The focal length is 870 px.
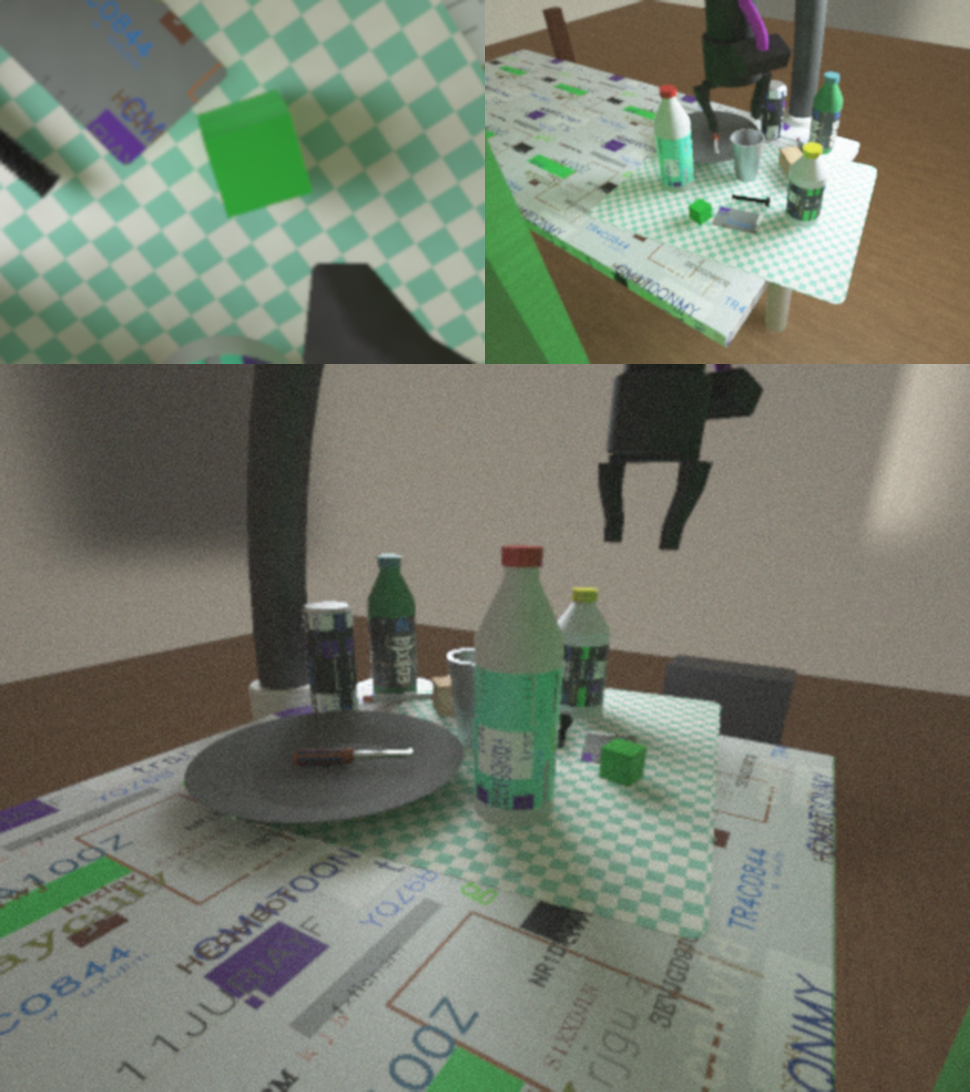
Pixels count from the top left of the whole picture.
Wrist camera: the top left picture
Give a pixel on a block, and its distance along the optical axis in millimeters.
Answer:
(254, 153), 305 millimeters

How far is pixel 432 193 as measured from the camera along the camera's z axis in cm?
35.2

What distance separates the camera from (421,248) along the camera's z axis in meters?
0.36

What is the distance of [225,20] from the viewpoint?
318mm

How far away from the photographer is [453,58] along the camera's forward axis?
33.3 cm

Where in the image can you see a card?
(96, 36)

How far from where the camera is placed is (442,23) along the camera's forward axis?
0.33m
